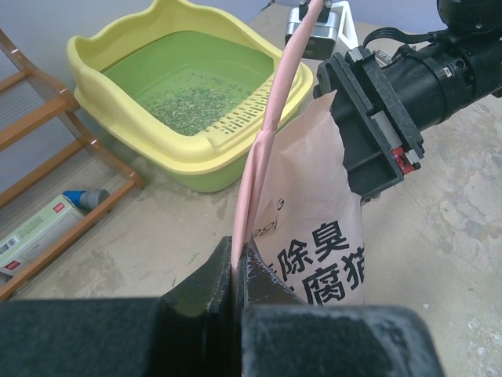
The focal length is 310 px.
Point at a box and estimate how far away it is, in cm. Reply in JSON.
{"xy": [45, 227], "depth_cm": 39.4}
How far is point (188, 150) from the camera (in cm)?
37.2
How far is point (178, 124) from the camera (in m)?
0.553
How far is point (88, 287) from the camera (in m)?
0.397
